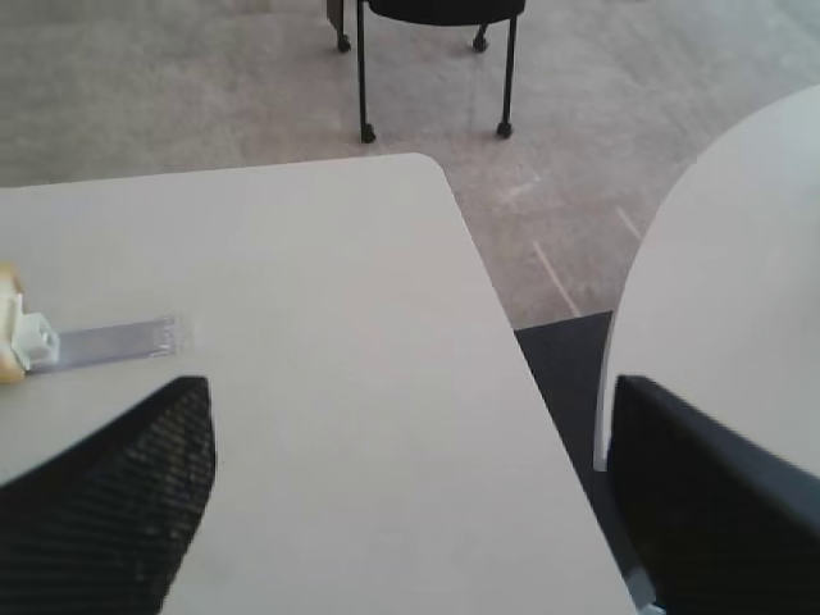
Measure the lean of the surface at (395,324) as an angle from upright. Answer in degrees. 90
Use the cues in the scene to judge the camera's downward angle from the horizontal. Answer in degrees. 52
